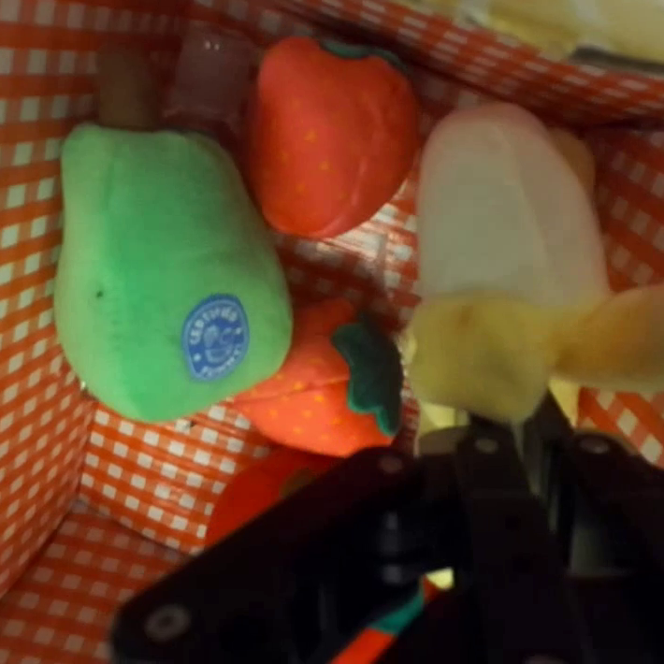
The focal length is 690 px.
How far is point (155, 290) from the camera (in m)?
0.16
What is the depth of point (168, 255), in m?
0.16
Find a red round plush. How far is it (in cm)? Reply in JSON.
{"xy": [333, 124], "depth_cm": 17.0}
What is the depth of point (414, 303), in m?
0.24
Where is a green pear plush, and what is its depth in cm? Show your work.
Pixel: (170, 297)
Opposite edges: (99, 114), (208, 405)
Apparent span = √((208 - 99)² + (405 - 114)²) = 311 px
Physical span ≈ 7.7 cm
Distance = focal length · physical span / apparent span = 690 · 7.7 / 311 = 17.1 cm
